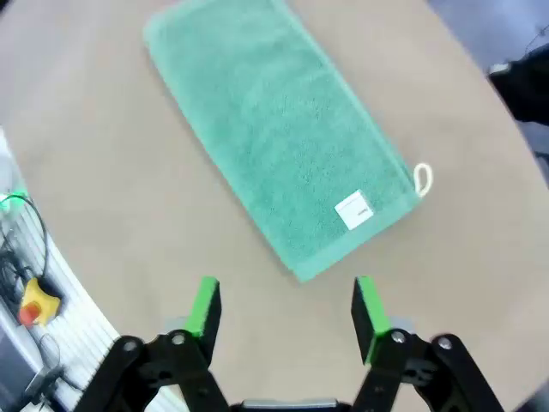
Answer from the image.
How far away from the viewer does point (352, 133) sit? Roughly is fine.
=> The depth is 13 in.
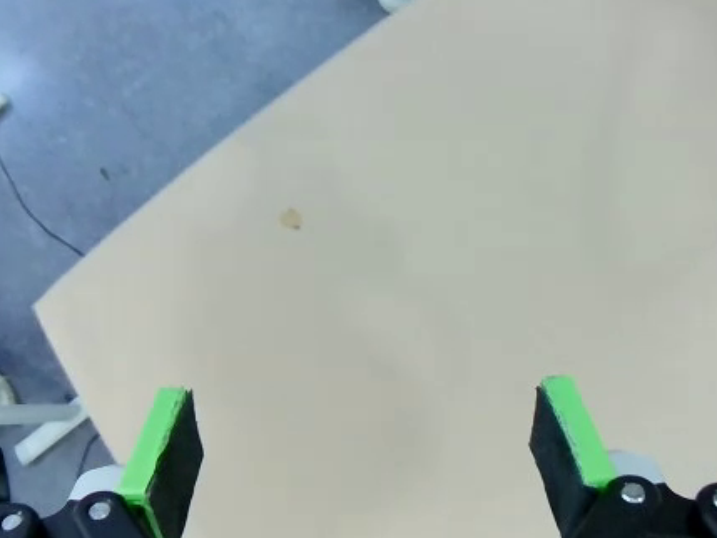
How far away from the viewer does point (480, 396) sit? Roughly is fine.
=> The depth is 18 in.
